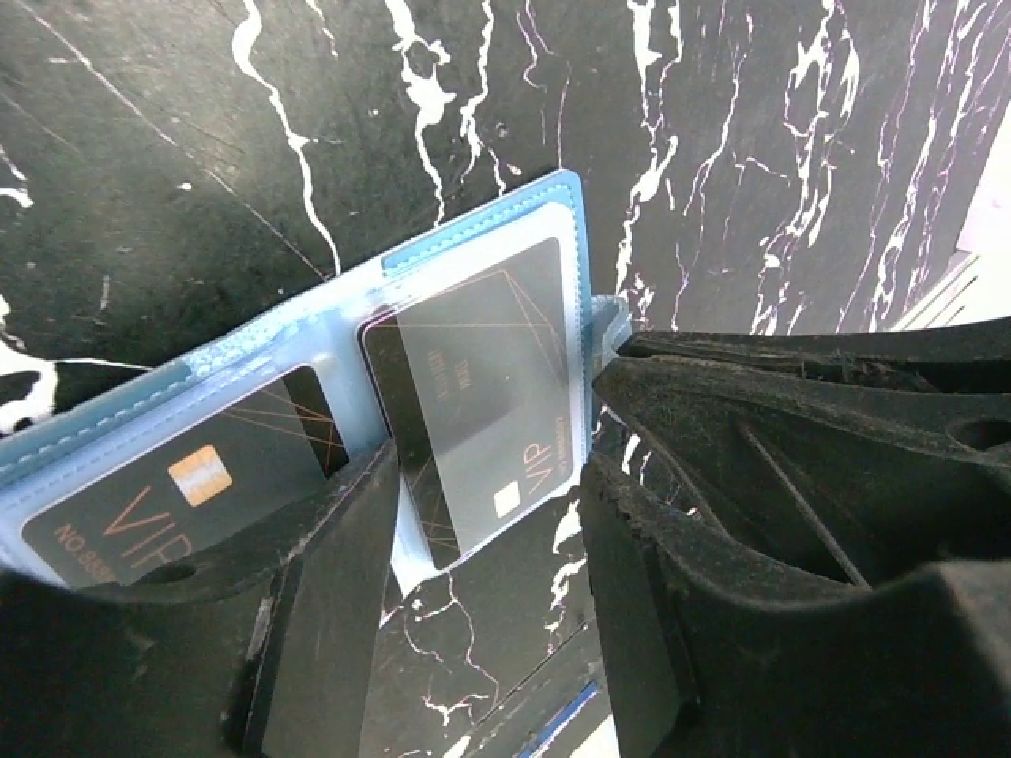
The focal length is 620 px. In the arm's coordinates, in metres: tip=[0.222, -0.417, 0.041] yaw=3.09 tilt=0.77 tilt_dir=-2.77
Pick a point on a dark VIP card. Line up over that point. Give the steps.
Dark VIP card: at (264, 454)
Going straight down, the gripper lands at: (457, 440)
Offset right in the picture ≈ -0.046 m
Offset up in the picture ≈ 0.020 m, ignoring height (the point only appears below the landing spot because of the viewpoint)
Picture right, in the arm's axes = (cos(yaw), sin(yaw)) = (cos(3.09), sin(3.09)) = (-0.999, 0.052)
Picture up, in the arm's axes = (-sin(yaw), cos(yaw)) = (-0.052, -0.999)
Move = offset right * picture right + offset up * picture up = -0.046 * (-0.999, 0.052) + 0.020 * (-0.052, -0.999) = (0.045, -0.022) m
Target = tip + move = (0.222, -0.417) + (0.045, -0.022) = (0.267, -0.439) m
Length of the move = sqrt(0.045^2 + (-0.022)^2) = 0.050 m
Lined up before moving (within 0.02 m)? 0.050 >= 0.02, so no
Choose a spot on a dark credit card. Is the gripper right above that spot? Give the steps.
Dark credit card: at (468, 367)
Going straight down, the gripper lands at: (457, 440)
Offset right in the picture ≈ 0.004 m
Offset up in the picture ≈ 0.020 m
Picture right, in the arm's axes = (cos(yaw), sin(yaw)) = (cos(3.09), sin(3.09)) = (-0.999, 0.052)
Picture up, in the arm's axes = (-sin(yaw), cos(yaw)) = (-0.052, -0.999)
Move = offset right * picture right + offset up * picture up = 0.004 * (-0.999, 0.052) + 0.020 * (-0.052, -0.999) = (-0.005, -0.020) m
Target = tip + move = (0.222, -0.417) + (-0.005, -0.020) = (0.217, -0.437) m
Length of the move = sqrt((-0.005)^2 + (-0.020)^2) = 0.021 m
Lined up (within 0.02 m)? 0.021 >= 0.02, so no
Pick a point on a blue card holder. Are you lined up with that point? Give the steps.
Blue card holder: at (54, 461)
Going straight down, the gripper lands at: (457, 440)
Offset right in the picture ≈ -0.078 m
Offset up in the picture ≈ 0.032 m, ignoring height (the point only appears below the landing spot because of the viewpoint)
Picture right, in the arm's axes = (cos(yaw), sin(yaw)) = (cos(3.09), sin(3.09)) = (-0.999, 0.052)
Picture up, in the arm's axes = (-sin(yaw), cos(yaw)) = (-0.052, -0.999)
Move = offset right * picture right + offset up * picture up = -0.078 * (-0.999, 0.052) + 0.032 * (-0.052, -0.999) = (0.076, -0.036) m
Target = tip + move = (0.222, -0.417) + (0.076, -0.036) = (0.298, -0.453) m
Length of the move = sqrt(0.076^2 + (-0.036)^2) = 0.084 m
Lined up (within 0.02 m)? 0.084 >= 0.02, so no
